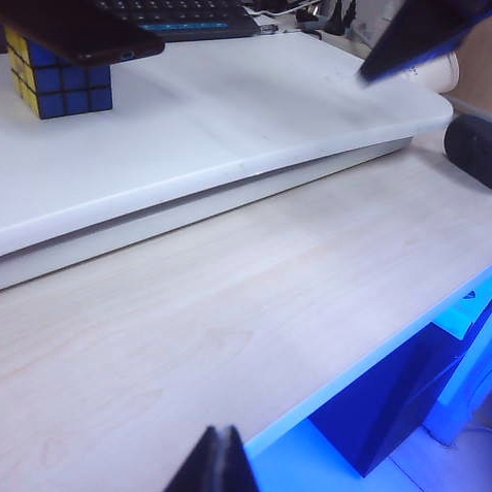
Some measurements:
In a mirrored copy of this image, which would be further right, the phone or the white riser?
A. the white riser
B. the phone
B

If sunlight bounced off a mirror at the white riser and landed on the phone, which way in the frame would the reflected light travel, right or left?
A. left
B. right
A

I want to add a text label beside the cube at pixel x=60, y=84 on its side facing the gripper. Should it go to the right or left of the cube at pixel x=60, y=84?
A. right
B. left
A

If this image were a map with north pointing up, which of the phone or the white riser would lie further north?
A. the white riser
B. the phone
B

